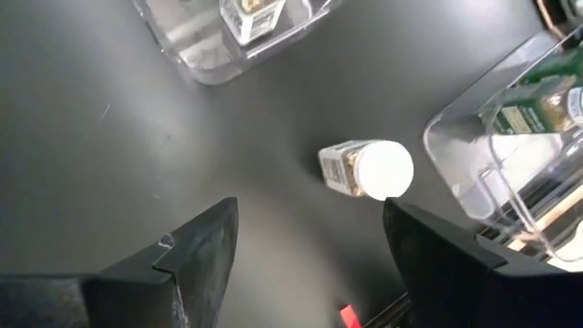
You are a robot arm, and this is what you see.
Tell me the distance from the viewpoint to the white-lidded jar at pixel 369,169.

227 millimeters

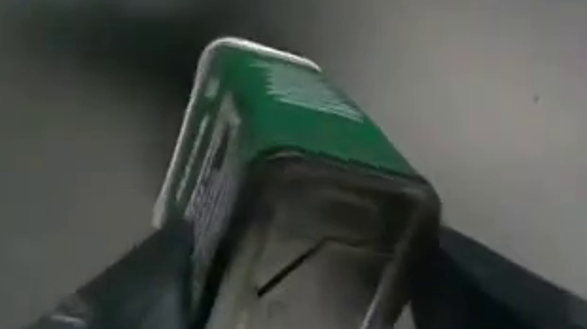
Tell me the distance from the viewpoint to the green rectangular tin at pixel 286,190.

83 millimeters

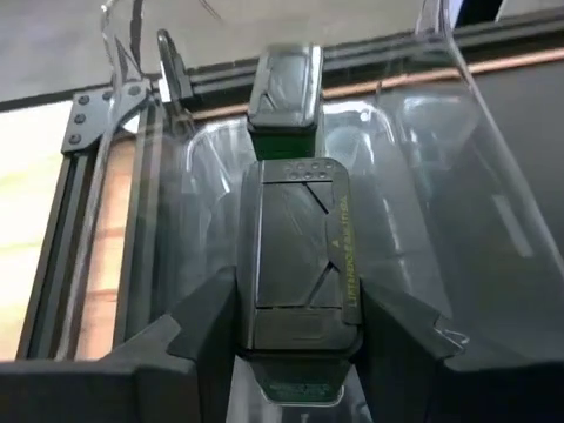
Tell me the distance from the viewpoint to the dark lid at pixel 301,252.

94 millimeters

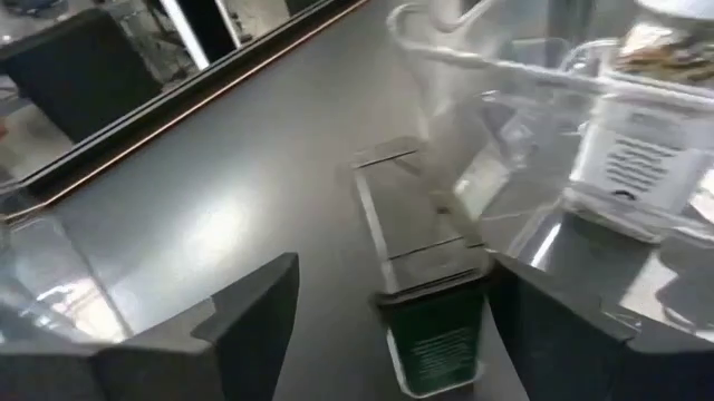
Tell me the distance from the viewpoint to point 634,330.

61 millimeters

